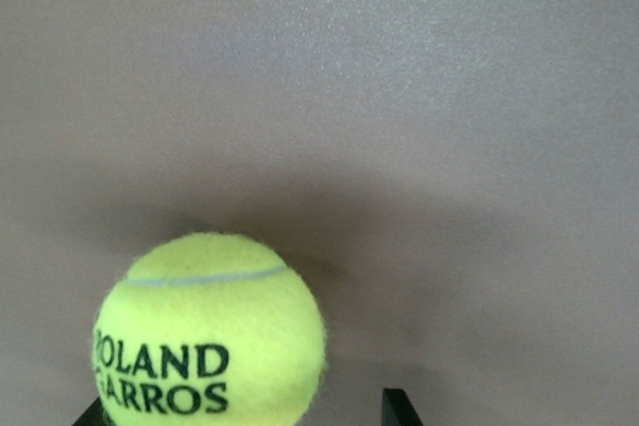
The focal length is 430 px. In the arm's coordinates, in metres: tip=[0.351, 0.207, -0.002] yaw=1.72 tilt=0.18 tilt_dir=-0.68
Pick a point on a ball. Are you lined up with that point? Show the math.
Ball: at (209, 347)
Spot straight below the gripper: (262, 393)
Error right in the image ≈ -0.001 m
Error up in the image ≈ 0.050 m
Image right, in the arm's axes = (cos(yaw), sin(yaw)) = (cos(1.72), sin(1.72)) = (-0.149, 0.989)
Image up, in the arm's axes = (-sin(yaw), cos(yaw)) = (-0.989, -0.149)
Move = error right × image right + error up × image up = -0.001 × (-0.149, 0.989) + 0.050 × (-0.989, -0.149) = (-0.049, -0.008) m
Goal = tip + move = (0.351, 0.207) + (-0.049, -0.008) = (0.302, 0.199) m
Length of the move = √((-0.049)² + (-0.008)²) = 0.050 m
Lined up (within 0.02 m)? 0.050 ≥ 0.02, so no
